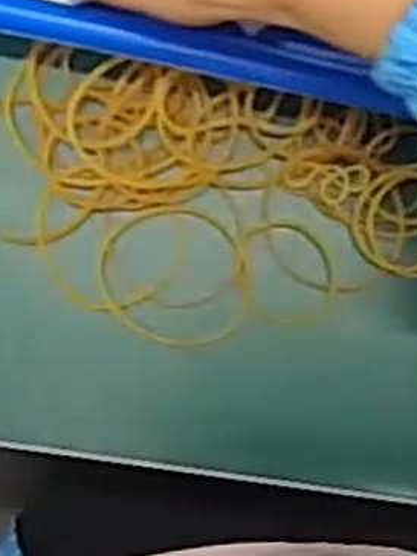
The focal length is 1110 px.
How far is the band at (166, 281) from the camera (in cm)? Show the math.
Edges: (95, 278), (236, 279)
True span: about 4.4 cm
Span in the image = sqrt((236 - 95)^2 + (279 - 278)^2) = 141 px
Depth = focal length * true span / span in the image = 1110 * 4.4 / 141 = 34.6 cm
